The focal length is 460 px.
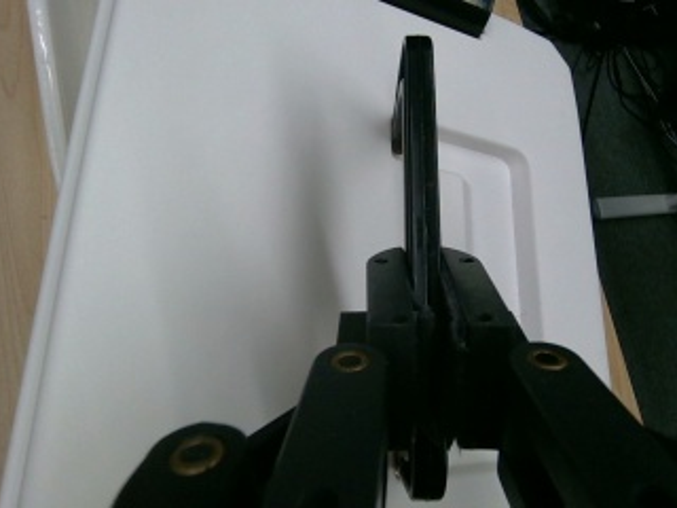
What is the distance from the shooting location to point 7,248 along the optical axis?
0.971 feet

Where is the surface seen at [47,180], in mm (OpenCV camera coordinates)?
(-185, -47, 310)

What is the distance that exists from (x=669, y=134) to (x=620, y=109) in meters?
0.212

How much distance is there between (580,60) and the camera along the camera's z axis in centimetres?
137.7

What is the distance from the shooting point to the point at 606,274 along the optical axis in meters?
1.236

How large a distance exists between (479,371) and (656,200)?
161.2 cm

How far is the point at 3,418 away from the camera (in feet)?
0.916

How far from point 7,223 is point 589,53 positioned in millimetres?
1613

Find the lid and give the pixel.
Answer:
(250,212)

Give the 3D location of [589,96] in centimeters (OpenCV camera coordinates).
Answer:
(77.5, -48.9, 135.3)

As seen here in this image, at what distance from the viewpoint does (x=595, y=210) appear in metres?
1.256

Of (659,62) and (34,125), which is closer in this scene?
(34,125)

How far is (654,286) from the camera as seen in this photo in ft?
4.260

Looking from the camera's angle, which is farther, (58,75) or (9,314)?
(58,75)

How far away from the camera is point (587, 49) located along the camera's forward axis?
4.587ft

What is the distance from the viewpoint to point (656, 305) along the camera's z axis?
4.214 ft

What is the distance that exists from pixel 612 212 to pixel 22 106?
1387 millimetres
